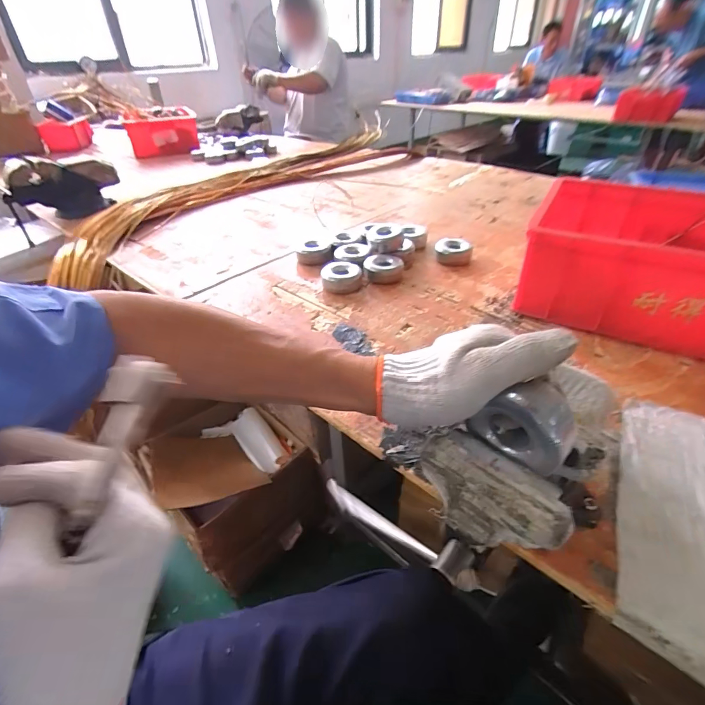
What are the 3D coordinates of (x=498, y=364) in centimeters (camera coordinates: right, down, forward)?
(9.4, 0.8, 25.3)

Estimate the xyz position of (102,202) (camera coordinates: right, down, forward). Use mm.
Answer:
(-743, -447, 1166)

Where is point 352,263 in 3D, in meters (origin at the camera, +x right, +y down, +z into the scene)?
(-0.001, -0.170, 0.751)

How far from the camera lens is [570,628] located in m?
0.822

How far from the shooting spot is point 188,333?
0.301 meters

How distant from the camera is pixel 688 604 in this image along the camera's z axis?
31.3cm

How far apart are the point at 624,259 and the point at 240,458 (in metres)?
0.908

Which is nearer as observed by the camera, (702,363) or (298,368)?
(298,368)

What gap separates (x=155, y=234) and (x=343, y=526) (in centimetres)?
97.4

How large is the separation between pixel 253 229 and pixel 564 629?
45.64 inches

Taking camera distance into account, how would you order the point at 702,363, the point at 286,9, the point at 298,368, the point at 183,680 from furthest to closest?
the point at 286,9, the point at 702,363, the point at 183,680, the point at 298,368

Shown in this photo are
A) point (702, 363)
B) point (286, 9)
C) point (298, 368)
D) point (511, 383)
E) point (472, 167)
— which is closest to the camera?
point (511, 383)

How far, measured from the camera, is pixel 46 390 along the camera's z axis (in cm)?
25.9

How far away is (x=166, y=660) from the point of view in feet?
1.325

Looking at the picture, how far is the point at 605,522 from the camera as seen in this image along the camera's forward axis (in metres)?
0.370

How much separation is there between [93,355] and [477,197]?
1.058 meters

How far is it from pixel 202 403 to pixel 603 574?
1020mm

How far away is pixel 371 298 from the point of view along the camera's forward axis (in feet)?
2.342

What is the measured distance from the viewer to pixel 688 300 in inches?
20.16

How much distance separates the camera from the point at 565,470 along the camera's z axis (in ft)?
0.978

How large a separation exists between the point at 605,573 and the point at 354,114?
2.377 meters

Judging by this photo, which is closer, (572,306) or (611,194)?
(572,306)

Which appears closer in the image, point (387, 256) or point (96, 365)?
point (96, 365)
